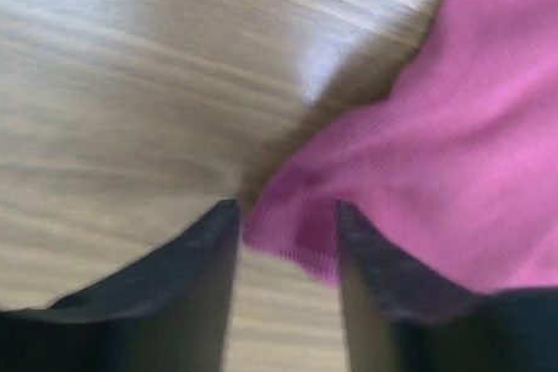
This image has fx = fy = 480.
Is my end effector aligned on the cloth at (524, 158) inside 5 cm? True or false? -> false
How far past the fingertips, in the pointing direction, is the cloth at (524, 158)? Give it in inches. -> Approximately 1.0 in.
